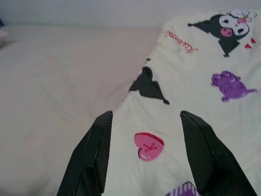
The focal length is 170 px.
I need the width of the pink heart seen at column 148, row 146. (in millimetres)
It's about 55mm across.
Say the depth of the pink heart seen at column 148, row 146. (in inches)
The camera is 14.1in from the pink heart seen at column 148, row 146.
